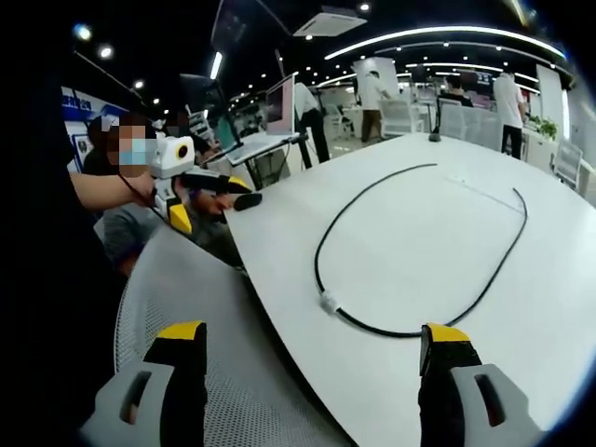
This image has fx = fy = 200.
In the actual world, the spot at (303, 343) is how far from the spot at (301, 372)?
40 mm
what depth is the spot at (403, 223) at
363 mm
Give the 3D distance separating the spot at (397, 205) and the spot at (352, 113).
4232 mm
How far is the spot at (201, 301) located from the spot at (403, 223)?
389 mm
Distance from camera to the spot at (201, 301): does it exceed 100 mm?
Yes
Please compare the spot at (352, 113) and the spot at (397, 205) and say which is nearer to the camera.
The spot at (397, 205)
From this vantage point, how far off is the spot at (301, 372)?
193 mm
